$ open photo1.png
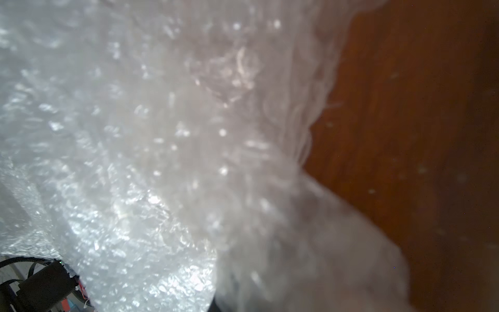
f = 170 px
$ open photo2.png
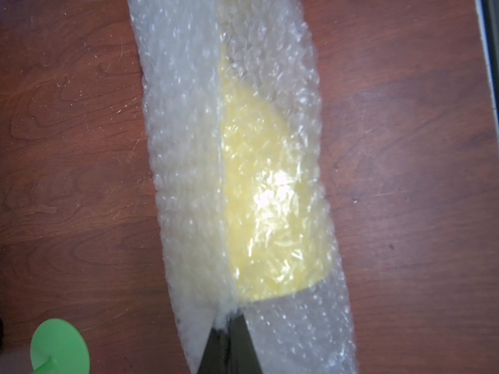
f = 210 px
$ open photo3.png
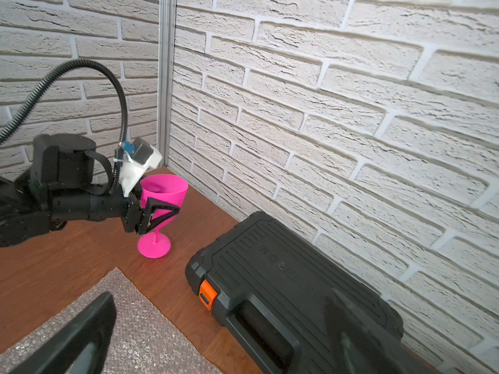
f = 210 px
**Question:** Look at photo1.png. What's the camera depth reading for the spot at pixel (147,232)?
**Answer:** 11.6 cm from the camera.

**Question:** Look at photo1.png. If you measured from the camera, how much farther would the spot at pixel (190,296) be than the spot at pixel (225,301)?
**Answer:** Around 7.0 cm deeper.

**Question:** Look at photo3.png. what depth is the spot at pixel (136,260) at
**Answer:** Approximately 45.6 cm.

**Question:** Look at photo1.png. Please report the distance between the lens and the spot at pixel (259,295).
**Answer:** Close to 6.1 cm.

